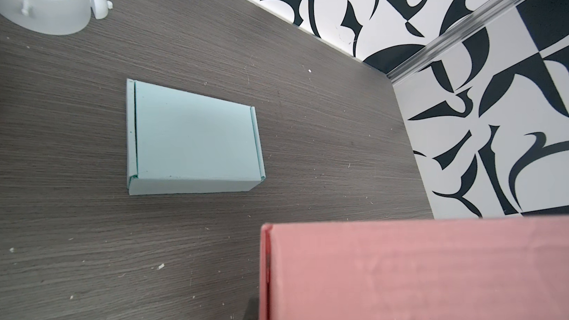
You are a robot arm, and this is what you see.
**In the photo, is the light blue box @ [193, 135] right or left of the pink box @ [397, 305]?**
left

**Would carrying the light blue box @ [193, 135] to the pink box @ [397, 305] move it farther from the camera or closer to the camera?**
closer

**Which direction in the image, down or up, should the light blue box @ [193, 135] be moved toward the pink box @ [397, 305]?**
down

